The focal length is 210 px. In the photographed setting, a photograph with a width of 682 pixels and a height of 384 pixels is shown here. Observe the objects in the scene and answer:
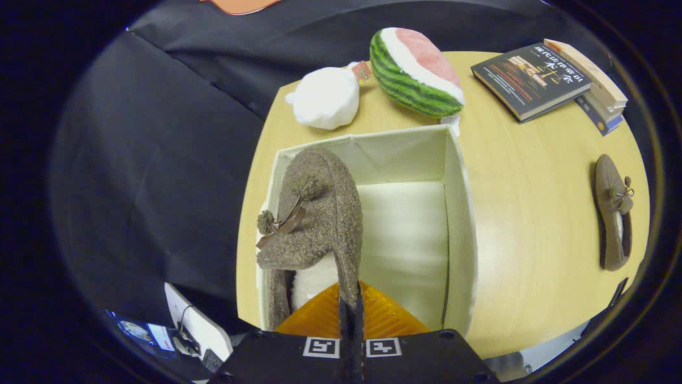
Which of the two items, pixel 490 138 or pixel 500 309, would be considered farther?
pixel 490 138

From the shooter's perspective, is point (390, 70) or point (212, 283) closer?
point (390, 70)

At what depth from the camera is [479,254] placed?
0.240 meters

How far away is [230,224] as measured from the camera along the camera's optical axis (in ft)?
2.670

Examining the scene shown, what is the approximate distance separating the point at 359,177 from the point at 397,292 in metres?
0.206

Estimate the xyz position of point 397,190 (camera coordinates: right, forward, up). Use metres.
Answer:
(0.088, 0.314, 0.003)

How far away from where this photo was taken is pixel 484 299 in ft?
0.684

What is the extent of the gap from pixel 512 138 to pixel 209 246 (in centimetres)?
106.2

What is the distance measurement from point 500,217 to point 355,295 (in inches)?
10.47

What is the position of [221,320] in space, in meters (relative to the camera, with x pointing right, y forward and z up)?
(-0.541, 0.604, -0.634)

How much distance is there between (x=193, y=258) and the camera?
2.168 feet

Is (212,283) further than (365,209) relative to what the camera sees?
Yes

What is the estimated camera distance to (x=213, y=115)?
65.4cm

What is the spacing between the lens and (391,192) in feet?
1.039

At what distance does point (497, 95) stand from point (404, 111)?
8.70 inches

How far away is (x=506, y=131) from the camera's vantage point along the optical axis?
27.3cm

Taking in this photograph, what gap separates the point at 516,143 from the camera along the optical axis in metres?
0.257

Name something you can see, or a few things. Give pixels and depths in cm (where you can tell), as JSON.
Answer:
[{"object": "white plush ball", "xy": [326, 95], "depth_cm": 34.2}, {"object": "storage box", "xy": [460, 215]}, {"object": "plush watermelon slice", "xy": [415, 74], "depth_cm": 25.9}, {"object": "bench", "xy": [517, 215], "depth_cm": 22.7}, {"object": "brown felt shoe", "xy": [316, 215]}]
